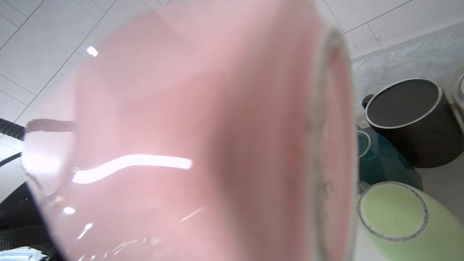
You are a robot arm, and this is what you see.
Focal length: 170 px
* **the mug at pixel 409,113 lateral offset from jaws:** 21 centimetres right.
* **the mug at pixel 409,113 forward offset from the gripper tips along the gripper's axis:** 14 centimetres.
